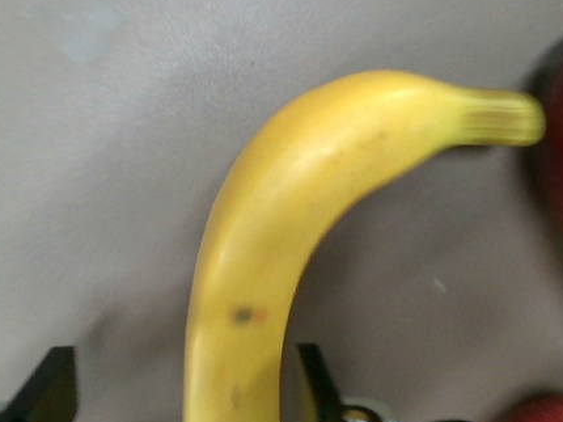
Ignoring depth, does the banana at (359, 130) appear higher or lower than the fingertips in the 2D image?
Higher
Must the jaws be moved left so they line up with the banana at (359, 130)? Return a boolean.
False
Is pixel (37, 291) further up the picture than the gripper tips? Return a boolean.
True
